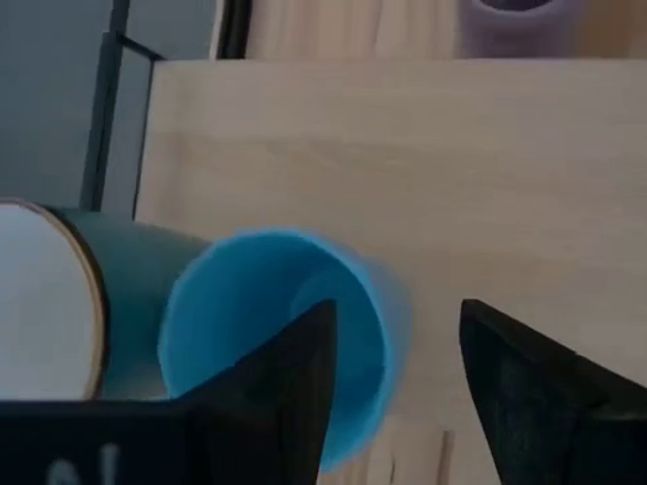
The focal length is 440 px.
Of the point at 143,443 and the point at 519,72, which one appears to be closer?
the point at 143,443

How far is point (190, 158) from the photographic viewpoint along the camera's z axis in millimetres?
268

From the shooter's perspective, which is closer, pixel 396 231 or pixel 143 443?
pixel 143 443

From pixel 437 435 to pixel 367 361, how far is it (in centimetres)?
5.4

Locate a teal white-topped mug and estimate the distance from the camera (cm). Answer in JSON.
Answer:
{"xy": [35, 317], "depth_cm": 15.5}

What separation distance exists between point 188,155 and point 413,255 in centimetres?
14.6

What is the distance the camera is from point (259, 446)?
50mm

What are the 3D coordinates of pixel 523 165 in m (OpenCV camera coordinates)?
(0.100, -0.039, 0.208)

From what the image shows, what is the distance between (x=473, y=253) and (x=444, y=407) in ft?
0.262

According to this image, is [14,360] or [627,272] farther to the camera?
[627,272]

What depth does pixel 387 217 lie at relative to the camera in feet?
0.754

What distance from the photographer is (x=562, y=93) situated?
204 millimetres

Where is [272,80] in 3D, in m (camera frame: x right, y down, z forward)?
(-0.028, -0.092, 0.253)

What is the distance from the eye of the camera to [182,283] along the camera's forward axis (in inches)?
6.25

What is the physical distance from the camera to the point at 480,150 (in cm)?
21.5

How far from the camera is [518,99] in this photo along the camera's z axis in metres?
0.210

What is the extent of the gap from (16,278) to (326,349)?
127 mm

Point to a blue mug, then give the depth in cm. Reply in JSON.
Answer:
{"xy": [229, 307], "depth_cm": 18.5}

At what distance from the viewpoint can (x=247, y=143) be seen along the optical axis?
0.842 feet
